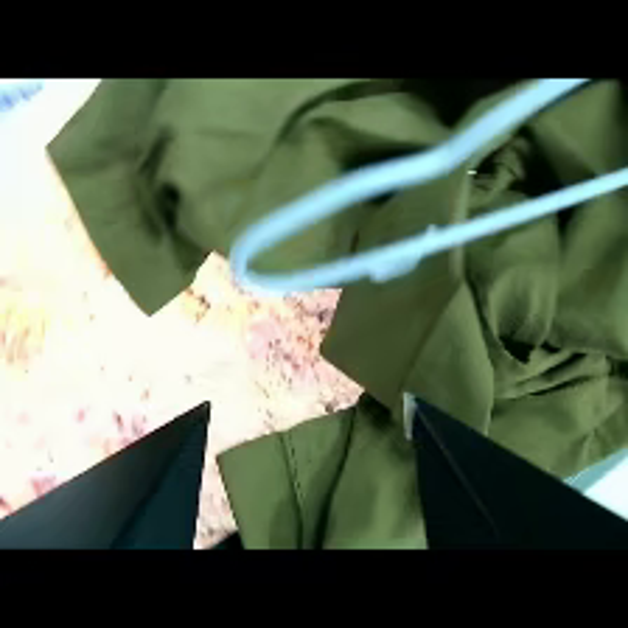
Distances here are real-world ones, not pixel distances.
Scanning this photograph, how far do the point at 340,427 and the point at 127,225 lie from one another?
5.82 inches

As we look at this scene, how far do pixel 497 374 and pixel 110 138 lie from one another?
0.21 metres

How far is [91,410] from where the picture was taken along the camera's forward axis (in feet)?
1.03

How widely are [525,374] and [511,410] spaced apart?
0.05m

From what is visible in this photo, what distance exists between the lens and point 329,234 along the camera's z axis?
33.6 cm

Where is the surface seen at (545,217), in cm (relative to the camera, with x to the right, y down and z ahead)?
(12.2, -5.2, 32.7)

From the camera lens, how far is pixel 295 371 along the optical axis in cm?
35.5

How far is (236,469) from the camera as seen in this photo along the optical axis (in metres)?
0.33

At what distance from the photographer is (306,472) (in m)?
0.34

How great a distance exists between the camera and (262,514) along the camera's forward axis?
0.33m

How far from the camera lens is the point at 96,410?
1.038 ft

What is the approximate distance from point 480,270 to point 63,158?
19.7 cm

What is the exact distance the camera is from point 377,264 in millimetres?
329

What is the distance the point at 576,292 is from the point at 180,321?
19.3cm

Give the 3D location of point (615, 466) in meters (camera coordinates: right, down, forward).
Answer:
(0.216, 0.096, 0.452)

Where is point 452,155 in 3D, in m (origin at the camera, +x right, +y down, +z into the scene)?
(0.075, -0.080, 0.318)

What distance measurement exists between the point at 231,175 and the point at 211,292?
6.1cm

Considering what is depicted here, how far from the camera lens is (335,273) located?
1.123 feet
